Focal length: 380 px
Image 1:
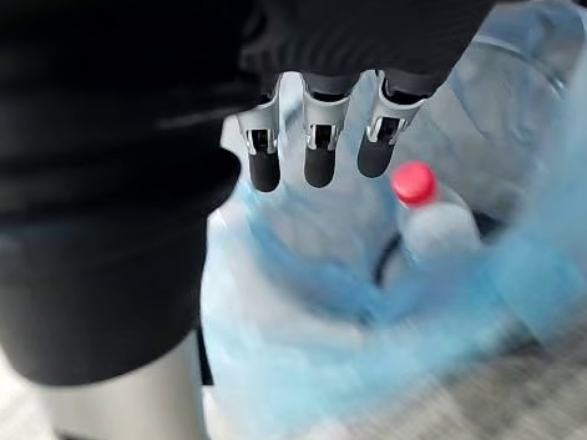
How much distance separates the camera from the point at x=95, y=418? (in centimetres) 6.2 cm.
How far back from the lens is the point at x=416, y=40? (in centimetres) 7.3 cm.
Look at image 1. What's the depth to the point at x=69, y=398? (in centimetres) 6.0 cm.
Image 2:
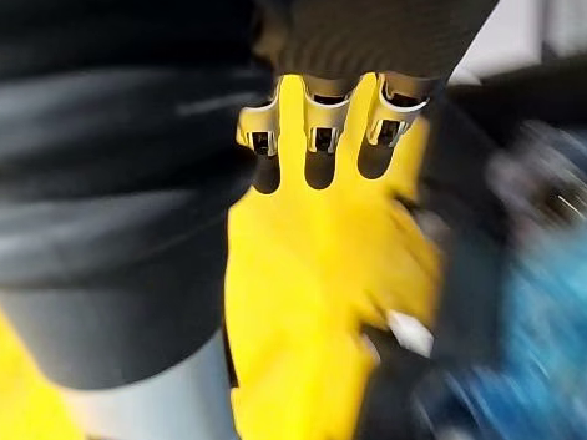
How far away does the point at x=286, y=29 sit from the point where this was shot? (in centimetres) 6.2 cm.
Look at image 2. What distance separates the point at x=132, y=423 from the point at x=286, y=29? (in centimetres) 7.0 cm.
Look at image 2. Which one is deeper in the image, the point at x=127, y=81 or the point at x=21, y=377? The point at x=21, y=377.
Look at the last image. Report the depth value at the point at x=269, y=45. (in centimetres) 6.3 cm.
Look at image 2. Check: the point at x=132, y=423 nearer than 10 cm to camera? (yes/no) Yes.
